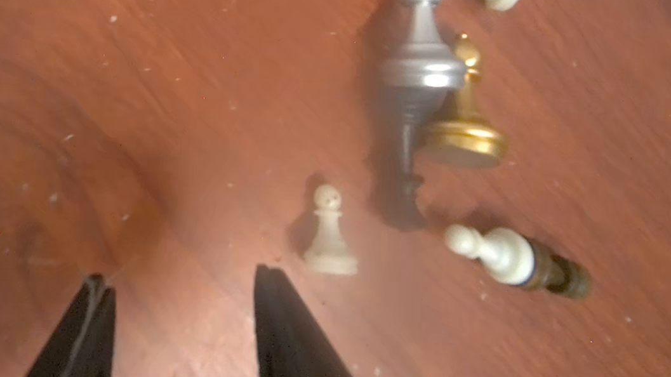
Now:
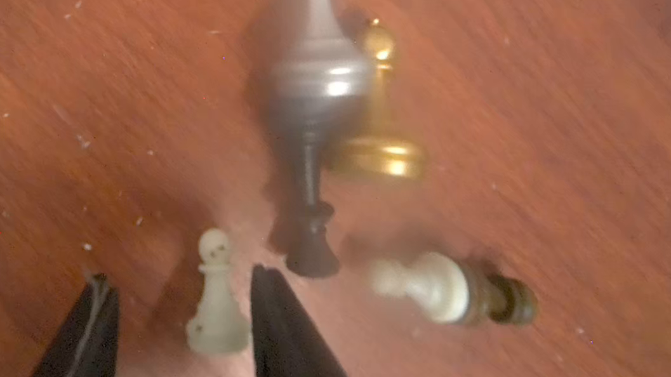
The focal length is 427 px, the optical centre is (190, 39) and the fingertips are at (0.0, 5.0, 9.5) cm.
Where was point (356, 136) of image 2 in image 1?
[447, 121]
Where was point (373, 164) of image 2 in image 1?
[462, 143]
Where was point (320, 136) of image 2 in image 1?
[417, 118]
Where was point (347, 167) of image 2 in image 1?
[438, 144]
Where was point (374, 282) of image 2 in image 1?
[453, 242]
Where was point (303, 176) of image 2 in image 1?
[401, 148]
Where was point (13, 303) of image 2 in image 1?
[174, 219]
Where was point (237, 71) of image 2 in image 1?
[348, 64]
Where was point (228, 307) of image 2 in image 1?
[334, 246]
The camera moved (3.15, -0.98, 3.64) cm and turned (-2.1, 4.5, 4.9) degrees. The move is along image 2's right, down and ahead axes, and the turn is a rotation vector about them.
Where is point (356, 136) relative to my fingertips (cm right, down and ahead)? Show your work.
In image 1: (447, 121)
Lens distortion: small
Corrected for the turn = (447, 121) rotated by (2.1, -4.5, -4.9) degrees = (407, 82)
Disparity in y = 82 − 136 = -54 px
Pixels from centre = 82 − 39 = 43 px
Depth = (focal length × move down − pixels from centre × move ahead) ÷ disparity = (427 × (-0.98) − 43 × 3.64) ÷ (-54) = (-418.46 − 156.52) ÷ (-54) = -574.98 ÷ (-54) = 10.6 cm
Right of the camera = (x − centre x) × depth ÷ focal length = (356 − 190) × 10.6 ÷ 427 = 4.1 cm
Down from the camera = (y − centre y) × depth ÷ focal length = (136 − 39) × 10.6 ÷ 427 = 2.4 cm
Offset = (right, down, depth) − fingertips = (4.1, 2.4, 10.6) − (0.0, 5.0, 9.5) = (4.1, -2.6, 1.1) cm
If I closed now, would that point be between the fingertips? no
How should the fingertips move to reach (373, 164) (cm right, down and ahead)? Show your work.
In image 1: (462, 143)
Lens distortion: small
Corrected for the turn = (462, 143) rotated by (2.1, -4.5, -4.9) degrees = (422, 101)
Disparity in y = 101 − 164 = -63 px
Pixels from centre = 101 − 39 = 62 px
Depth = (focal length × move down − pixels from centre × move ahead) ÷ disparity = (427 × (-0.98) − 62 × 3.64) ÷ (-63) = (-418.46 − 225.68) ÷ (-63) = -644.14 ÷ (-63) = 10.2 cm
Right of the camera ≈ 4.4 cm
Down from the camera ≈ 2.8 cm
Offset = (right, down, depth) − fingertips = (4.4, 2.8, 10.2) − (0.0, 5.0, 9.5) = (4.4, -2.2, 0.7) cm
If I closed now, would that point be between the fingertips? no
